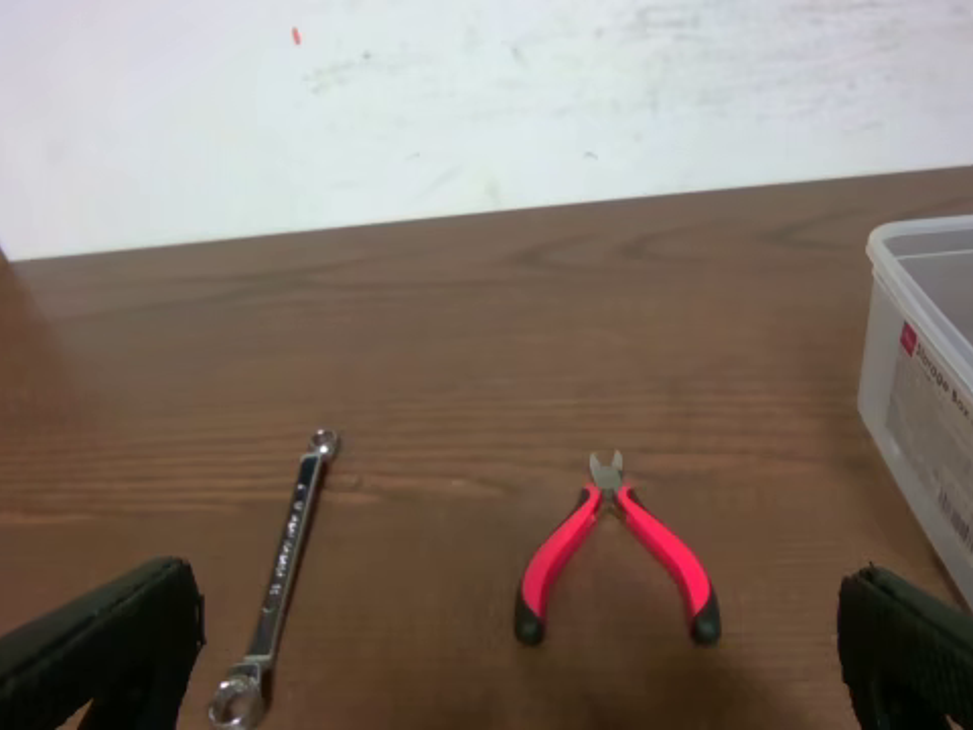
Would the tool's pointing direction hit within 4.9 cm of the red pliers at column 609, row 489? Answer yes or no. No.
Distance and direction, both horizontal and vertical, from the gripper's aim to the silver wrench at column 240, row 702 (centimetres)? left by 10.7; down by 15.3
At what distance from the camera does the silver wrench at column 240, row 702 appear (centimetres)? Leave out the unit. 25.0
